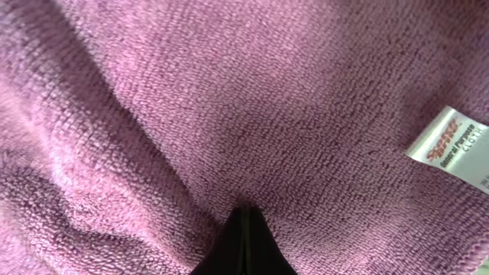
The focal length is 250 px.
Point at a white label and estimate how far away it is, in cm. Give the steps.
Pixel: (451, 145)
Opposite edges: (447, 172), (472, 119)
Apparent size = sqrt((472 - 447)^2 + (172 - 119)^2) = 59 px
True size: about 1.9 cm
Distance from the camera = focal length * true size / apparent size = 250 * 1.9 / 59 = 8.1 cm
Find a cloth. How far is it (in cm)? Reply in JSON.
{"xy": [230, 100], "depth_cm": 8.1}
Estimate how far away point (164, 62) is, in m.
0.08
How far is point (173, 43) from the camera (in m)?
0.08
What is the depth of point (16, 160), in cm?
8.3
